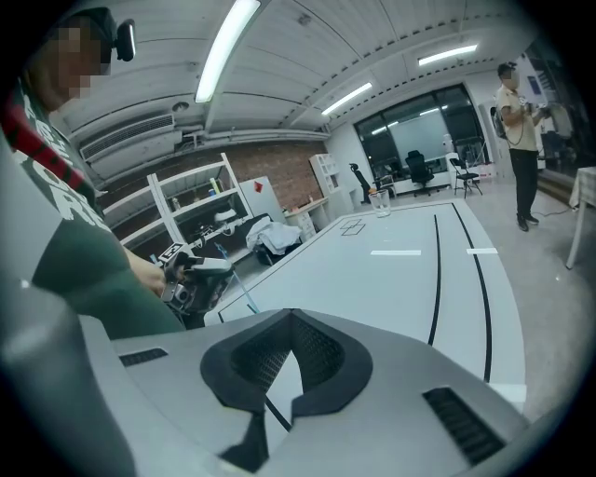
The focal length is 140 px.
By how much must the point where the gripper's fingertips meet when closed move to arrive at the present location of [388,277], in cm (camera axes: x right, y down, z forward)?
(19.1, 2.1, 13.4)

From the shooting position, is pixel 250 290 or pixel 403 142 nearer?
pixel 250 290

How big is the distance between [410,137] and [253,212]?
4.77 metres

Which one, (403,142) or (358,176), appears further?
(403,142)

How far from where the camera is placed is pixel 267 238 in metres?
1.64

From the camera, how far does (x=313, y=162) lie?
3719 millimetres

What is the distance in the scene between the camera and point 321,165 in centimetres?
367.7

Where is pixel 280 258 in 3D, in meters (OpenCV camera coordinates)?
(-0.160, 0.227, 1.653)

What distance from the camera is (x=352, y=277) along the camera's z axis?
29.3 cm

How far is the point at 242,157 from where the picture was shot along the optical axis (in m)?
2.61

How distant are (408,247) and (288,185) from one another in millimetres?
3343

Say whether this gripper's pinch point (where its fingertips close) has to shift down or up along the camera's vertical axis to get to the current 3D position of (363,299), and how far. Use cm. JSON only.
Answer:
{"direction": "down", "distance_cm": 5.3}

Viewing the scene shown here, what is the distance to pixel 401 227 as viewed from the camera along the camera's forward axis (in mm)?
381

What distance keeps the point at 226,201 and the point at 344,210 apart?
289.0 centimetres

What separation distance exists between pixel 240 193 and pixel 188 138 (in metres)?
1.47

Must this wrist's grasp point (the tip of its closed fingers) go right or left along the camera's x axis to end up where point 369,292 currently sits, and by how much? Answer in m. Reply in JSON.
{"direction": "right", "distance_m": 0.144}

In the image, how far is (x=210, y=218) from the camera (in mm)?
2145

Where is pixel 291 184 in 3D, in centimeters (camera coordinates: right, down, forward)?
(-8.1, -135.7, 338.3)

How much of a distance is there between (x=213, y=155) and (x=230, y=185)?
909 millimetres

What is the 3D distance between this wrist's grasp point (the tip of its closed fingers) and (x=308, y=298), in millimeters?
199

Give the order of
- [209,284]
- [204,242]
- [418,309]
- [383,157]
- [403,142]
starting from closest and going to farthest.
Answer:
[418,309] → [209,284] → [204,242] → [403,142] → [383,157]

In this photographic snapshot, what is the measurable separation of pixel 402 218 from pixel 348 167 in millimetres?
4768

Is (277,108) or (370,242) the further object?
(277,108)

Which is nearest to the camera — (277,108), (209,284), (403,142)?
(209,284)

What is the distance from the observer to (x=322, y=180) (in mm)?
3810

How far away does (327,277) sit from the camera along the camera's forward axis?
0.33 metres

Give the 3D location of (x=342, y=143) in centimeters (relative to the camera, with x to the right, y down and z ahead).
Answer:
(161.2, -321.2, 409.1)
